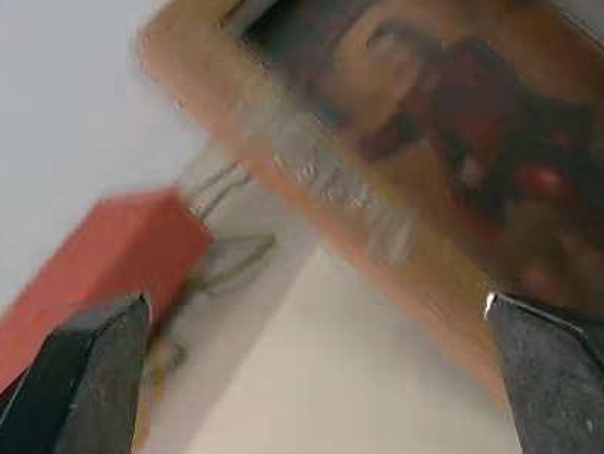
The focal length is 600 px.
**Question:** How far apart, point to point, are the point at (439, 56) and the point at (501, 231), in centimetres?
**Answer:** Roughly 5.3 cm.

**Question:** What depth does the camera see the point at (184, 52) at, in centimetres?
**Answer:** The camera is 16.3 cm from the point at (184, 52).

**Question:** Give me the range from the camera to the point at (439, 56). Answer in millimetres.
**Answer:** Depth: 177 mm.

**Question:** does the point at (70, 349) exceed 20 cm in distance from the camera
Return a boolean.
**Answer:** False

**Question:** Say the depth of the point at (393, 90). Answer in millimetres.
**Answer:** The camera is 173 mm from the point at (393, 90).

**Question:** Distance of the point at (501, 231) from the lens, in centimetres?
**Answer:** Depth: 16.9 cm.

